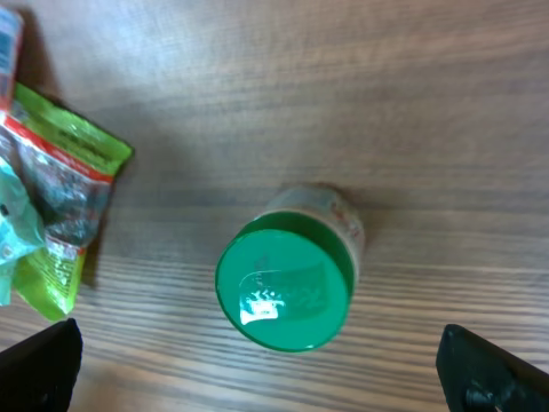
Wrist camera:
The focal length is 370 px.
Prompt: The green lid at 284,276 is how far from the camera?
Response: It's roughly 16.6 cm from the lens.

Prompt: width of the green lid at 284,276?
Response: roughly 6.1 cm

